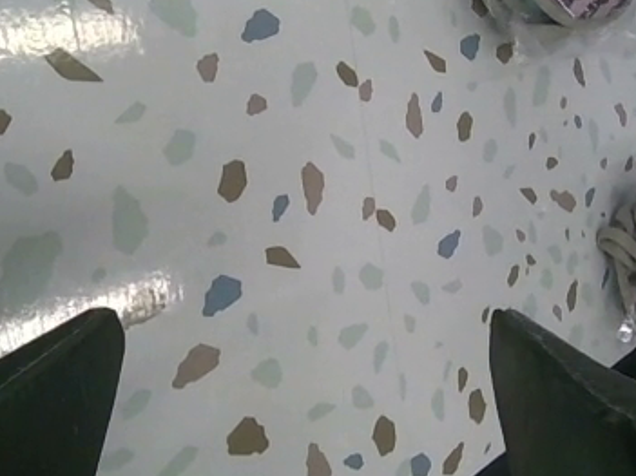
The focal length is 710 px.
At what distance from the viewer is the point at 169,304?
0.806ft

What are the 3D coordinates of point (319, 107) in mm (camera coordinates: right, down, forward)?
(1, -54, 288)

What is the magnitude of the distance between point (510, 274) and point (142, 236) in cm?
22.1

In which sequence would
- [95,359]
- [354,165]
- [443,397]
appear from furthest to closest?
1. [443,397]
2. [354,165]
3. [95,359]

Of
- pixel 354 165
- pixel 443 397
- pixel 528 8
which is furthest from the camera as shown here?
pixel 443 397

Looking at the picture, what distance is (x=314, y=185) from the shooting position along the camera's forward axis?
288 millimetres

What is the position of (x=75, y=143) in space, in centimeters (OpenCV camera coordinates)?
(-7.5, -3.0, 22.1)

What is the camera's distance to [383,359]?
0.319 metres

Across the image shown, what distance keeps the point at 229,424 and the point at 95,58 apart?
13.7 centimetres

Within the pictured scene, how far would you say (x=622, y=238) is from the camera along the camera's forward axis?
1.459 feet

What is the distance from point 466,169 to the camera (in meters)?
0.356

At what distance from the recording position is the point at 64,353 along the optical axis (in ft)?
0.387

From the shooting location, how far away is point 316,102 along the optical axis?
0.287 metres

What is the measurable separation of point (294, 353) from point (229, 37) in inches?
4.92

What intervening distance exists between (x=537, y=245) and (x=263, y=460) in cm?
21.1

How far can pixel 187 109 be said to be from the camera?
0.247 meters

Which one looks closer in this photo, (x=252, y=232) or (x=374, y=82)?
(x=252, y=232)

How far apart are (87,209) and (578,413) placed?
0.565 feet

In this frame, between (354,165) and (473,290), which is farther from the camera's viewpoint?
(473,290)

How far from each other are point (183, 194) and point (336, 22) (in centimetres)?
10.3

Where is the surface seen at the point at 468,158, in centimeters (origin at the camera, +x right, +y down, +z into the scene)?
(7.7, -4.1, 35.7)

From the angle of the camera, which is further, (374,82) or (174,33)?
(374,82)

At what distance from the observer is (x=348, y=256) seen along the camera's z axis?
302 millimetres
